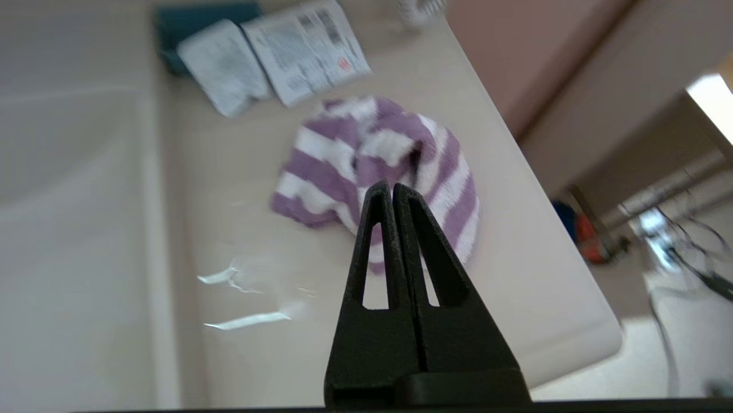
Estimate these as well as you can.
Between the spot at <320, 297> and the spot at <269, 89>, the lens is nearest to the spot at <320, 297>.
Along the camera's viewing axis, the spot at <166, 373> is 0.258 meters out.
In this image, the depth of the spot at <236, 36> is roughly 0.389 meters.
In this image, the depth of the spot at <26, 216> is roughly 0.381 meters.
The z-distance from the camera to the spot at <267, 66> is 0.401 meters.
